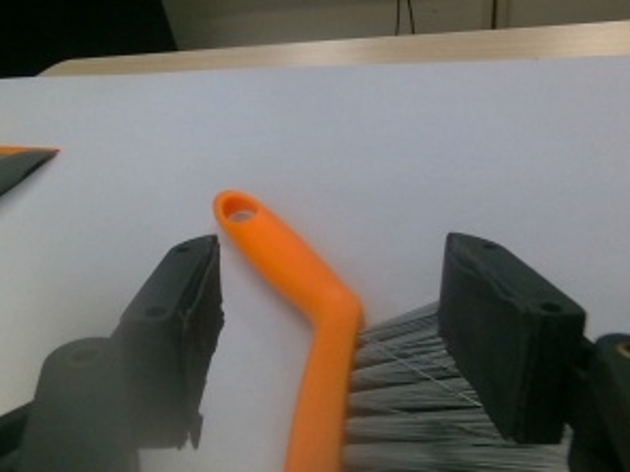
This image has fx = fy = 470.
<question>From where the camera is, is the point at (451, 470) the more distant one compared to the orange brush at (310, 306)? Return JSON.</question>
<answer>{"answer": false}</answer>
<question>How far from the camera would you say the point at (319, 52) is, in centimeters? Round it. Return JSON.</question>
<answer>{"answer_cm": 44}</answer>
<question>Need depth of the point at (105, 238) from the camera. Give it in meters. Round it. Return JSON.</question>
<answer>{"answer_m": 0.26}</answer>
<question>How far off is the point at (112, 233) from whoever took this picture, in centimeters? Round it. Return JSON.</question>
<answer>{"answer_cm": 26}</answer>
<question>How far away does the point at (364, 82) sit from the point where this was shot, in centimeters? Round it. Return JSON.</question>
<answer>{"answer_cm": 33}</answer>
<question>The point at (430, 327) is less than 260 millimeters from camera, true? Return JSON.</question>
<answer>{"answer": true}</answer>
